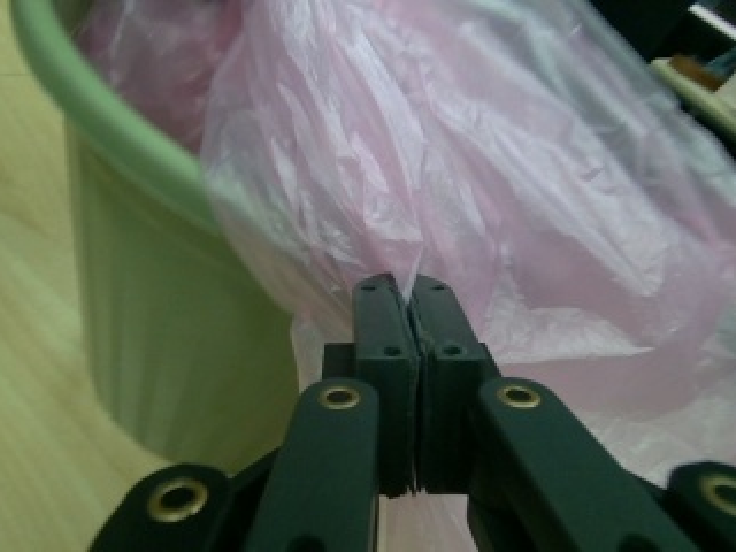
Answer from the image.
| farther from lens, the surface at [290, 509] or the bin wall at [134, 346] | bin wall at [134, 346] |
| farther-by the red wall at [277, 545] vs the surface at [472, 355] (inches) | not in view |
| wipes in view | N |
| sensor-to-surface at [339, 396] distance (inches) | 2.8 |
